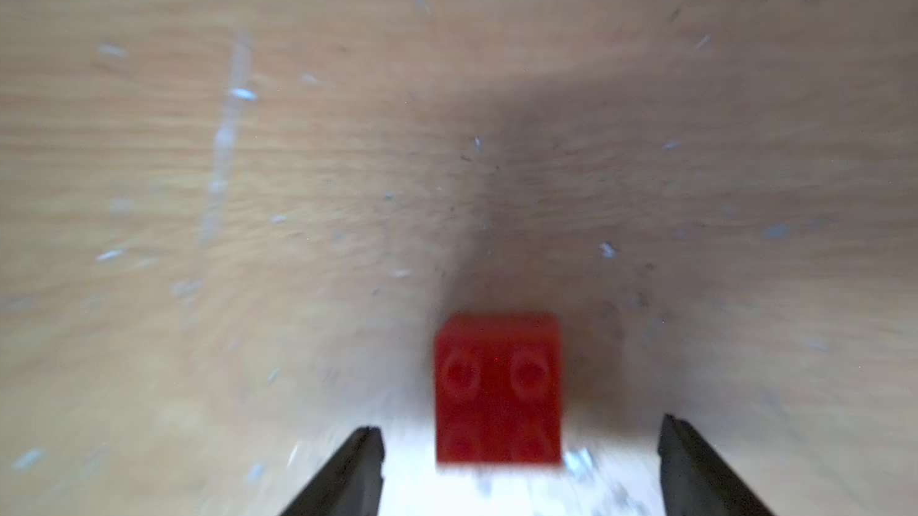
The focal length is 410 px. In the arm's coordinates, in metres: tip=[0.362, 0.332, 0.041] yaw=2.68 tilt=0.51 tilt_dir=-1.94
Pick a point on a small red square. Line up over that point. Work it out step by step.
Small red square: pixel (498, 388)
Spot straight below the gripper: (514, 439)
Offset right in the picture ~ -0.003 m
Offset up in the picture ~ 0.011 m
Picture right, in the arm's axes = (cos(yaw), sin(yaw)) = (cos(2.68), sin(2.68)) = (-0.895, 0.445)
Picture up, in the arm's axes = (-sin(yaw), cos(yaw)) = (-0.445, -0.895)
Move = offset right * picture right + offset up * picture up = -0.003 * (-0.895, 0.445) + 0.011 * (-0.445, -0.895) = (-0.002, -0.011) m
Target = tip + move = (0.362, 0.332) + (-0.002, -0.011) = (0.360, 0.321) m
Distance to move = sqrt((-0.002)**2 + (-0.011)**2) = 0.011 m
Lined up to begin with (within 0.02 m)? 0.011 < 0.02, so yes
